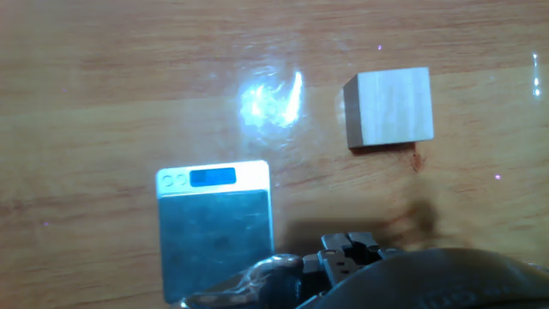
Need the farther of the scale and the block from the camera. scale
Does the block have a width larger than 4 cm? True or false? True
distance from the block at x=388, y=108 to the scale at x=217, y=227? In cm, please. 18.1
